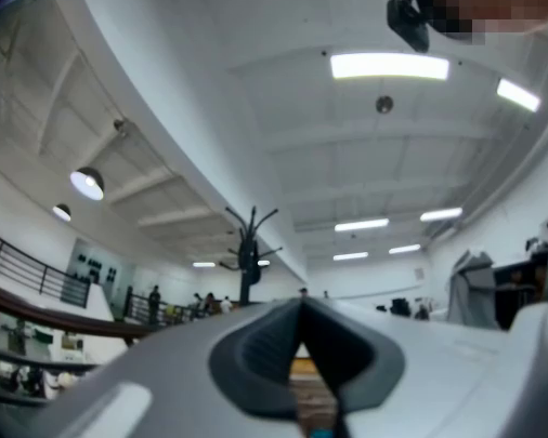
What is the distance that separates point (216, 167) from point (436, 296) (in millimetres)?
7640

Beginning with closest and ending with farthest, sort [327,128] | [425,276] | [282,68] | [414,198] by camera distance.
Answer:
[282,68] → [327,128] → [414,198] → [425,276]

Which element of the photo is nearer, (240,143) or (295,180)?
(240,143)

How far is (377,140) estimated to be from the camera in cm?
242.0

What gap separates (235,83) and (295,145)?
137.0cm

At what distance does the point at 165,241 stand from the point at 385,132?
765.0cm

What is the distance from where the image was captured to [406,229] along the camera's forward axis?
15.224ft

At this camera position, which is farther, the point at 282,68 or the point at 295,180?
the point at 295,180

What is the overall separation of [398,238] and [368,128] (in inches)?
189.33

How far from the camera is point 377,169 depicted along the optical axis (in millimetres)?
2982

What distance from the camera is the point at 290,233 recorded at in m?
4.30

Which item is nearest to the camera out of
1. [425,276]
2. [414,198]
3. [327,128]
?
[327,128]

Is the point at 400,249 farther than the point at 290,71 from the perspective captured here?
Yes

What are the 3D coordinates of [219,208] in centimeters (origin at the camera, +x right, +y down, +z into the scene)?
(-59.5, -11.6, 176.0)

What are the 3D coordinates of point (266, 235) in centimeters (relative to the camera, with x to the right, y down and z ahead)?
(-11.8, 26.6, 266.5)

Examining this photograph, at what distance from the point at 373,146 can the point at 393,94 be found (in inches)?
40.18

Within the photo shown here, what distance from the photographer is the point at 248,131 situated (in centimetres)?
236.9

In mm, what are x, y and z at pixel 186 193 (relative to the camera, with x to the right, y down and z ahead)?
(-2265, -661, 4043)

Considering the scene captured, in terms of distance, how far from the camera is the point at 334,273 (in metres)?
5.96

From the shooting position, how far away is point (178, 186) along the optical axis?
3836 mm

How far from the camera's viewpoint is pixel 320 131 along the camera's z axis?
8.025 ft

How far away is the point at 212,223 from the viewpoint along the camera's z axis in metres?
5.00

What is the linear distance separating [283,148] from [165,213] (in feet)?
14.41
